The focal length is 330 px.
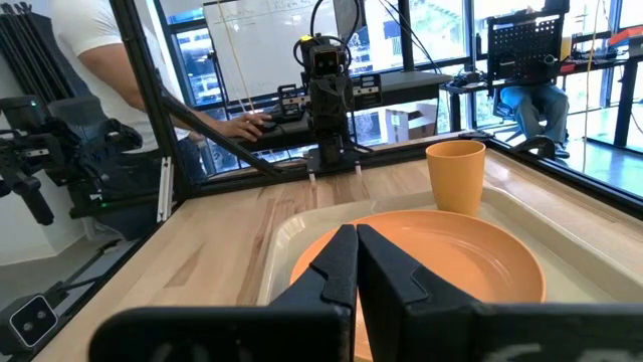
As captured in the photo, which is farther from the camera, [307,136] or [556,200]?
[307,136]

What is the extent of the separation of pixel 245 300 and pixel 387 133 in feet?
10.154

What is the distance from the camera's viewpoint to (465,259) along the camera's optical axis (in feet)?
1.227

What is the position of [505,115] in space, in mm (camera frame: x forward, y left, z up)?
(3240, -1790, 679)

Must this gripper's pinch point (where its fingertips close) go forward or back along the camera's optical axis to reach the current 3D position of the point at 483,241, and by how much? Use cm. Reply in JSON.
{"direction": "forward", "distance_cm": 27.1}

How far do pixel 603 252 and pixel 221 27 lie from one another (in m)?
3.387

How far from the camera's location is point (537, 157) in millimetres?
626

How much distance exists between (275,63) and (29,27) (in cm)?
185.6

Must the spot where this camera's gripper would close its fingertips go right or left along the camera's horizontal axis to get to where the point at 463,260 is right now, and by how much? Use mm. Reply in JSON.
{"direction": "right", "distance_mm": 147}

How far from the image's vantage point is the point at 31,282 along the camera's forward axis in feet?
7.781

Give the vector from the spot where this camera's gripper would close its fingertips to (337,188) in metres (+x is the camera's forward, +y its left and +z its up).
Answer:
(0.572, -0.011, 0.007)

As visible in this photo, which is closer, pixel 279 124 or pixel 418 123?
pixel 279 124

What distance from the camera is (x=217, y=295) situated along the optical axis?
1.328 ft

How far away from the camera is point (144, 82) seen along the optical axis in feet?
2.216

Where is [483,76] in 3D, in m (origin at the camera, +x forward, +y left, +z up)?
(2.462, -1.192, 0.807)

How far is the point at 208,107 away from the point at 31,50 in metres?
1.455

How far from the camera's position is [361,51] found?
134.00 inches

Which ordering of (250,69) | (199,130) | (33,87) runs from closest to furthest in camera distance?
(199,130)
(33,87)
(250,69)

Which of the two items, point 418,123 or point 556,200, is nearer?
point 556,200

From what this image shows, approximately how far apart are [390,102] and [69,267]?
277.5cm

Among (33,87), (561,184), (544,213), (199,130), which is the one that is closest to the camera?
(544,213)

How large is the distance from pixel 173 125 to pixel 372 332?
76.7 cm

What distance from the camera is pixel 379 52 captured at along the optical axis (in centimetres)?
340.5

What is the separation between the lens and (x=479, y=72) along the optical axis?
249.0 centimetres

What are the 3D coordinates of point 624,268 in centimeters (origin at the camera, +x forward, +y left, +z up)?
(30.0, -27.6, -8.0)

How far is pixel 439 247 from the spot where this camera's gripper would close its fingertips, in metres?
0.326

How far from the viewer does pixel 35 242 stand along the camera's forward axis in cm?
268.8
